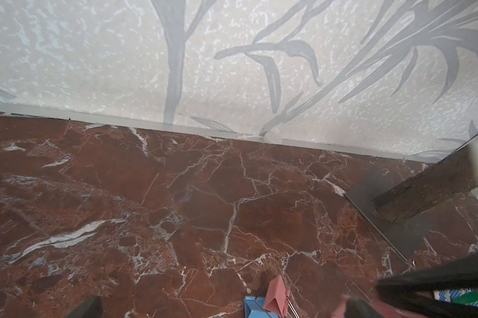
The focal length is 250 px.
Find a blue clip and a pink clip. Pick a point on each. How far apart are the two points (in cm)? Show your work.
Blue clip: at (258, 316), depth ≈ 29.7 cm
Pink clip: at (278, 293), depth ≈ 29.7 cm
Offset across the image ≈ 3.5 cm
Depth offset = 29.7 - 29.7 = 0.0 cm
Total distance = sqrt(offset across the image^2 + depth offset^2) = sqrt(3.5^2 + 0.0^2) = 3.5 cm
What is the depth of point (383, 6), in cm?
38.3
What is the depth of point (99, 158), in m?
0.374
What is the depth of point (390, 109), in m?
0.554
